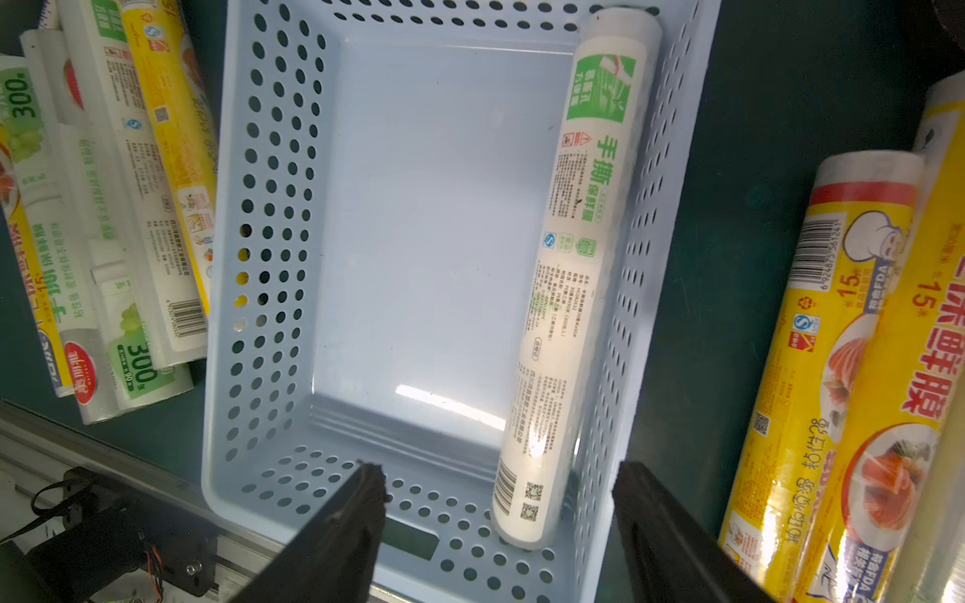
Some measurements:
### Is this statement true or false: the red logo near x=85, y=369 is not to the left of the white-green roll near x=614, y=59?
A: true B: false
B

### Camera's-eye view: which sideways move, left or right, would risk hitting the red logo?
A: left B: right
A

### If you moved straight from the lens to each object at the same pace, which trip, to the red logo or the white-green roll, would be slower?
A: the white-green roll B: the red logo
B

